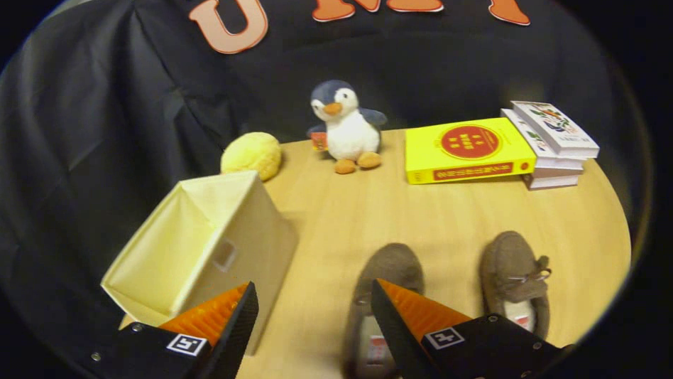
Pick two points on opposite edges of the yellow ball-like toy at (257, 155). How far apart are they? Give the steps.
Real span ≈ 15.1 cm
Opposite edges: (225, 149), (282, 160)
Apparent span = √((282 - 225)² + (160 - 149)²) = 58 px
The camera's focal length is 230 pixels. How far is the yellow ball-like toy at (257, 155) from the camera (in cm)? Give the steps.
Depth = focal length × real span / apparent span = 230 × 15.1 / 58 = 59.9 cm
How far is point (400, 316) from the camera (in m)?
0.09
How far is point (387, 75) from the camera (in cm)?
56.1
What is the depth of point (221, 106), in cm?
88.8
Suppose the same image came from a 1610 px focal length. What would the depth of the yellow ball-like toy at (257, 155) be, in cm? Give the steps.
Depth = focal length × real span / apparent span = 1610 × 15.1 / 58 = 419.2 cm
